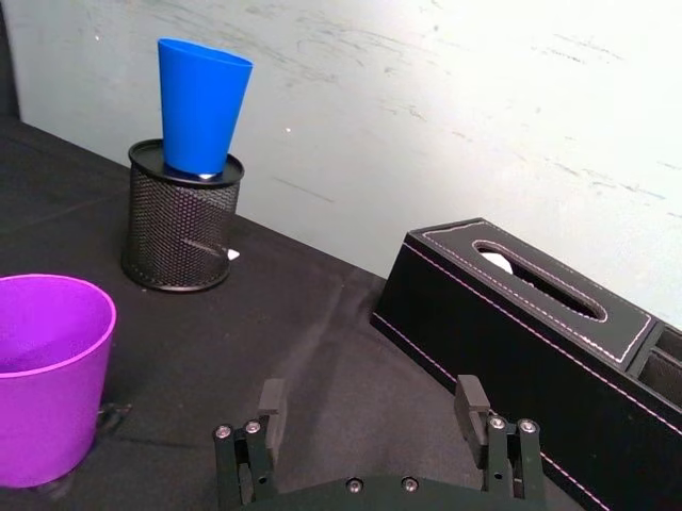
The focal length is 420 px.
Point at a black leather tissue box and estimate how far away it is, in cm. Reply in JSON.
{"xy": [522, 309], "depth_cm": 27.8}
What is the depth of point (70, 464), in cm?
19.5
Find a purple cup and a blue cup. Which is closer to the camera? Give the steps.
Purple cup: pixel (48, 373), depth ≈ 14.7 cm
Blue cup: pixel (200, 106), depth ≈ 27.9 cm
Comparison: 14.7 < 27.9
Closer: purple cup
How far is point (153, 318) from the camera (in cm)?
30.5
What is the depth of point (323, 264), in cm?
44.4
